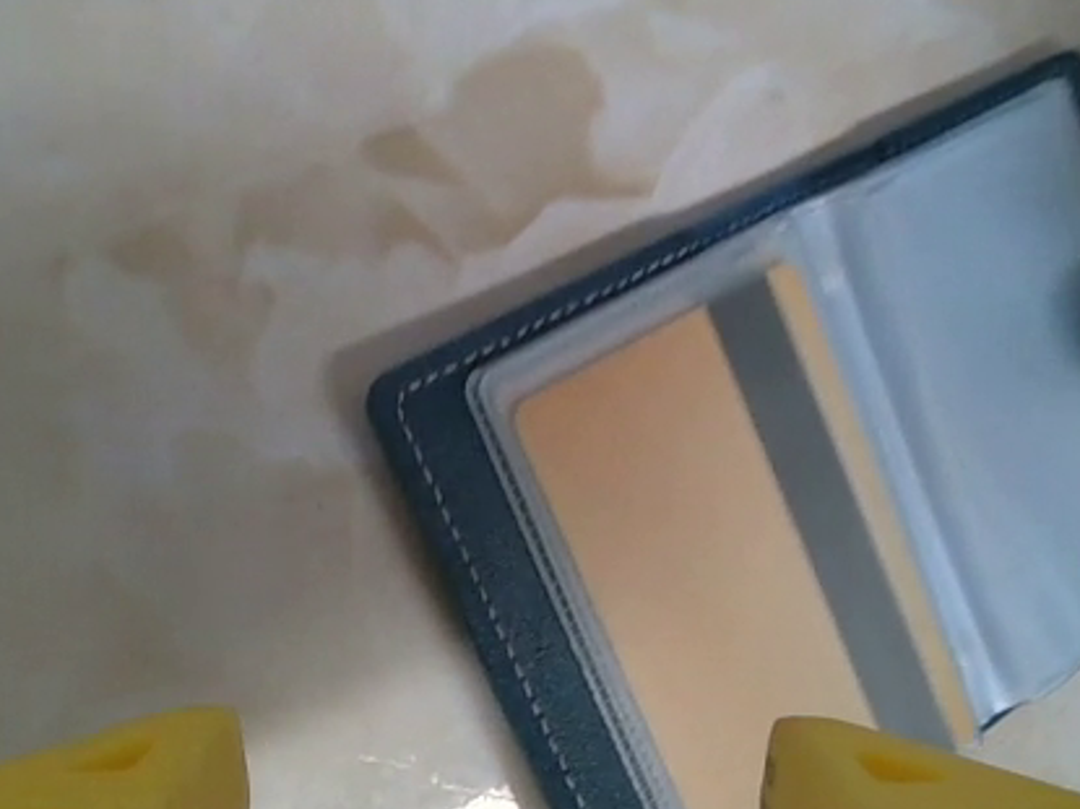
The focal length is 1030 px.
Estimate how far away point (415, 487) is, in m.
0.133
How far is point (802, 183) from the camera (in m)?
0.169
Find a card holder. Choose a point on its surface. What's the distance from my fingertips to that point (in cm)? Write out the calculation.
Where the fingertips would meet: pixel (507, 762), depth ≈ 9.4 cm
Card holder: pixel (854, 451), depth ≈ 16.2 cm
Forward = object depth − fingertip depth = 16.2 − 9.4 = 6.8 cm
Right of the fingertips ≈ 5.6 cm
Down from the fingertips ≈ -2.4 cm
Distance = √(forward² + right² + down²) = √(6.8² + 5.6² + (-2.4)²) = 9.1 cm
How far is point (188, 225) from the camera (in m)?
0.130
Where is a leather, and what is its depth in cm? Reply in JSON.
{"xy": [420, 407], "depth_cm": 13.3}
